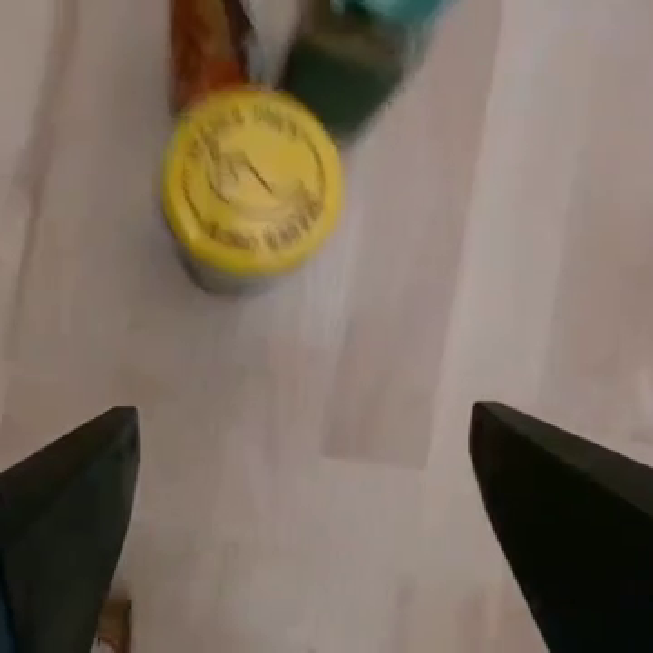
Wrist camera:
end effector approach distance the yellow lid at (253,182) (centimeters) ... 6.1
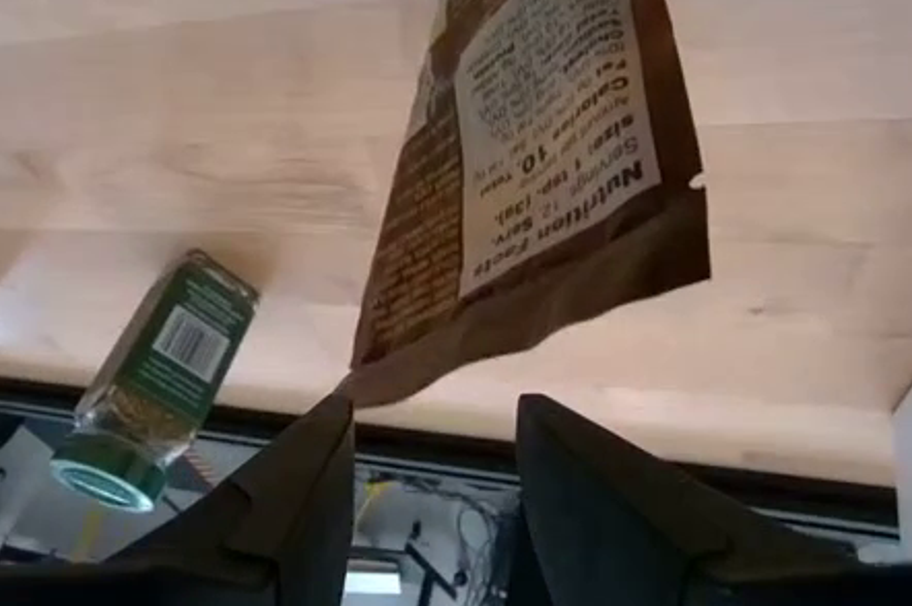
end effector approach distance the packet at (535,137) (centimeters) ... 1.7
